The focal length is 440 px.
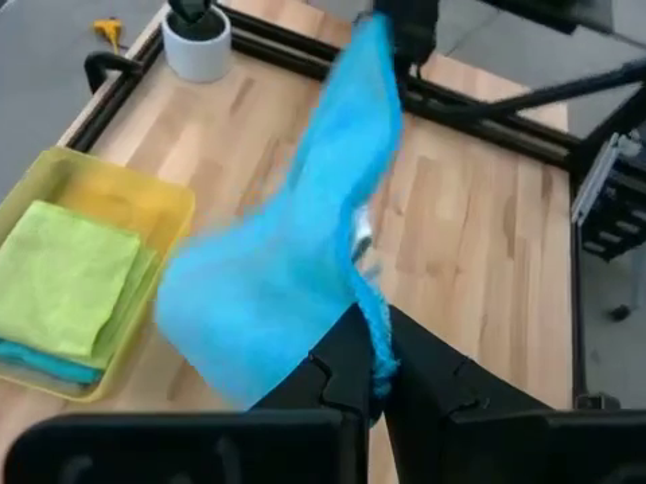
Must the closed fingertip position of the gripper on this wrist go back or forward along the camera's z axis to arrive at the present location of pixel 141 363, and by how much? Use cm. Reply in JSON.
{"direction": "forward", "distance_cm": 38.0}

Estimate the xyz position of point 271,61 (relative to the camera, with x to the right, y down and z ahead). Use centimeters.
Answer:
(-8.8, -30.7, 74.2)

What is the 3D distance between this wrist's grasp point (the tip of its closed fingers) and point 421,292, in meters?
0.51

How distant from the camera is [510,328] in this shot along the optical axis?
1.961ft

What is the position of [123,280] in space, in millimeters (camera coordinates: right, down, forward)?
(-216, 42, 474)

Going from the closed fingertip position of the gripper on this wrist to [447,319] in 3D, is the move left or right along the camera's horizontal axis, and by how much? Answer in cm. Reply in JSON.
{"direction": "right", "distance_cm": 15.7}

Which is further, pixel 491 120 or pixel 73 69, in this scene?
pixel 73 69

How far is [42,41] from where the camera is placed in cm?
173.5

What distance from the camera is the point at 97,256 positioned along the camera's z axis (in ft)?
1.56

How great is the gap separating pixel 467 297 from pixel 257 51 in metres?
0.52

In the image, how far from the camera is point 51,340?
434mm

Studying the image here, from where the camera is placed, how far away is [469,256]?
2.099 ft

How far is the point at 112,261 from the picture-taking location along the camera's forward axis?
47.8 centimetres

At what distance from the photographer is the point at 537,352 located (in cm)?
58.8

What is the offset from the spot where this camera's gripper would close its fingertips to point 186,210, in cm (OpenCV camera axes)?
(-18.6, -6.0, 44.9)

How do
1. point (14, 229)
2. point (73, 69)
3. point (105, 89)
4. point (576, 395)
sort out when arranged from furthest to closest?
point (73, 69) → point (105, 89) → point (576, 395) → point (14, 229)

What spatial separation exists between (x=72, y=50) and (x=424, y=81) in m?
1.60

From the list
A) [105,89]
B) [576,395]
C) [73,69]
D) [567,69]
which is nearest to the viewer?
[576,395]

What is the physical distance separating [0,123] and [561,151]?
1750 mm

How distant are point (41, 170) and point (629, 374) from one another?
6.106 ft

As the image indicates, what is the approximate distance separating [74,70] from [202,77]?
1331mm

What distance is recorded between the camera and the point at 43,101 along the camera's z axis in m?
1.61

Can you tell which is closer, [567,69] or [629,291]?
[629,291]

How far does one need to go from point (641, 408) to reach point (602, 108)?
127.1 cm

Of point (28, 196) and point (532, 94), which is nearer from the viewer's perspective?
point (28, 196)

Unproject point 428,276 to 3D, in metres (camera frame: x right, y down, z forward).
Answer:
(0.149, 0.048, 0.611)

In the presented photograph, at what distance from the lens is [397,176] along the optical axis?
68.4 cm
